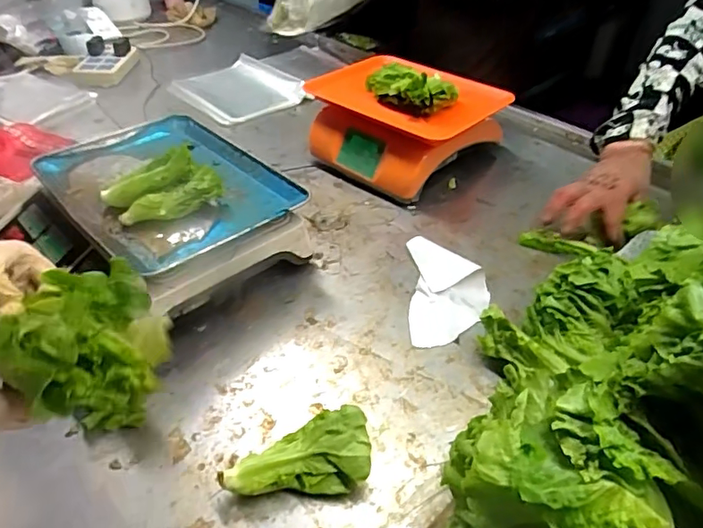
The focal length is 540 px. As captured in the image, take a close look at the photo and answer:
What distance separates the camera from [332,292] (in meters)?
0.697

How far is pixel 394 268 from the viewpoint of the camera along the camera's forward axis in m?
0.728

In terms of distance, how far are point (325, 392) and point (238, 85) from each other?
874mm

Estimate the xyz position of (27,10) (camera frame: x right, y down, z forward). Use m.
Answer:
(-0.800, -0.626, 1.324)

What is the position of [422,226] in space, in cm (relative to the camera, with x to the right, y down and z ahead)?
(10.6, -5.5, 79.8)

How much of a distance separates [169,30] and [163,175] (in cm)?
103.2

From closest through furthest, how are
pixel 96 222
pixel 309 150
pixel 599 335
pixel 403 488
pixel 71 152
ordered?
1. pixel 403 488
2. pixel 599 335
3. pixel 96 222
4. pixel 71 152
5. pixel 309 150

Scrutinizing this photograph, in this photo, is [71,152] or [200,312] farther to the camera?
[71,152]

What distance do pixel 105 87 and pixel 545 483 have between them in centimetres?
117.8

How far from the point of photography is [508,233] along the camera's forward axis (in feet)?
2.606

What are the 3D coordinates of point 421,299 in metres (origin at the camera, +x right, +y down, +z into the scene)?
(0.089, 0.045, 0.683)

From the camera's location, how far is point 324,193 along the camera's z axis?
86.7 cm

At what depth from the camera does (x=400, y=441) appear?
1.739 ft

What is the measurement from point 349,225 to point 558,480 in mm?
497

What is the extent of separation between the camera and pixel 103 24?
1.392m

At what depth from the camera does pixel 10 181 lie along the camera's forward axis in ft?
2.879

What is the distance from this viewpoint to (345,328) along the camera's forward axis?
644 millimetres

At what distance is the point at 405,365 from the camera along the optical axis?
603 mm

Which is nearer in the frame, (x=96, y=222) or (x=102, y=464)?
(x=102, y=464)

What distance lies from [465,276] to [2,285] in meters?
0.509

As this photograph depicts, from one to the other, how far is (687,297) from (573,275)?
235 millimetres

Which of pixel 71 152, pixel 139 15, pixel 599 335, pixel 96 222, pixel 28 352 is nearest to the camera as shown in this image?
pixel 28 352

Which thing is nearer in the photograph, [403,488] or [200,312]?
[403,488]
